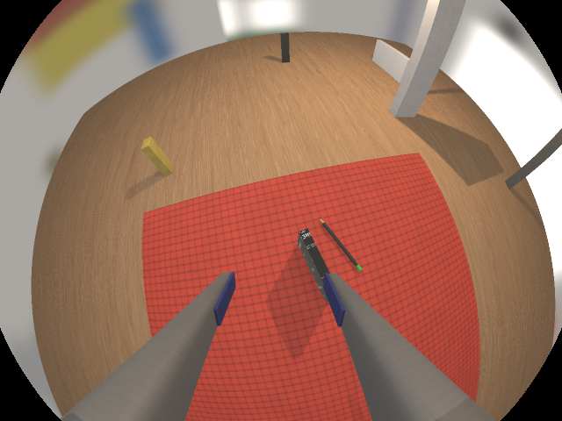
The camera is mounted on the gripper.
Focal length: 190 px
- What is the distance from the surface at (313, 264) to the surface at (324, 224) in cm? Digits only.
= 11.5
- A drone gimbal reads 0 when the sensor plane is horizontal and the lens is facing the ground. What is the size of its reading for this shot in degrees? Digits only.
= 23
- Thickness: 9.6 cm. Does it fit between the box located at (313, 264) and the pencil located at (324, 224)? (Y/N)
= N
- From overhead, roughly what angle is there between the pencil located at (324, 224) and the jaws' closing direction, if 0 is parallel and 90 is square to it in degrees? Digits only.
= 55
